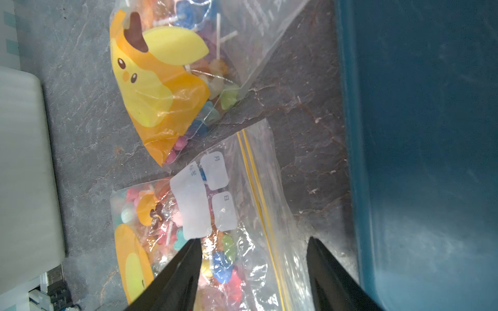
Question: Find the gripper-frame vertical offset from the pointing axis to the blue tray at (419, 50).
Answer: Go 91mm up.

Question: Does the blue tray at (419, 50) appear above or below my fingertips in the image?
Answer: The blue tray at (419, 50) appears above the fingertips in the image.

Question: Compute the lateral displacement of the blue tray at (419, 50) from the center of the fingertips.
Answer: Should be 93mm right.

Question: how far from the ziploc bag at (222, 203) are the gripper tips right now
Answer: About 57mm.

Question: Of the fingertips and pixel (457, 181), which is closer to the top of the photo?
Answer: Pixel (457, 181) is nearer the top of the photo than the fingertips.

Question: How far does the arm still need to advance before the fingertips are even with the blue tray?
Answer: 48mm ahead.

